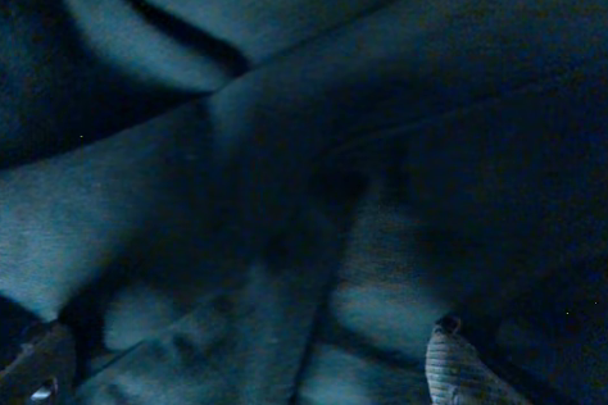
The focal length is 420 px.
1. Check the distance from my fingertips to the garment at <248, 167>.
4.3 centimetres.
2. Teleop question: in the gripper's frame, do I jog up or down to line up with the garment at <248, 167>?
Up.
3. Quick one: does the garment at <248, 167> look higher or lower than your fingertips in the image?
Higher.
